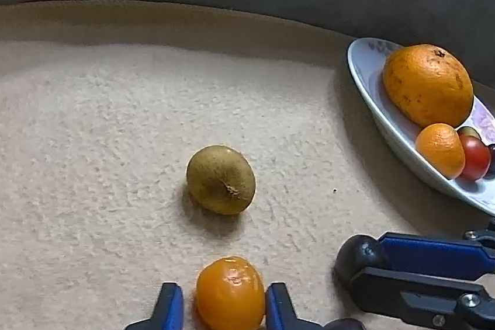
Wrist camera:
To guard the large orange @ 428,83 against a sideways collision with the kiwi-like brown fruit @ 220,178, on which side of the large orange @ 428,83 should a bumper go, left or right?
left
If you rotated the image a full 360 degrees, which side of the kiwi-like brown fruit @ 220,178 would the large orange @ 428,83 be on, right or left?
right
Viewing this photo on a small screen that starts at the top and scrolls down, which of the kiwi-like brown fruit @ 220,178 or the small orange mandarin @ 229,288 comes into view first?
the kiwi-like brown fruit
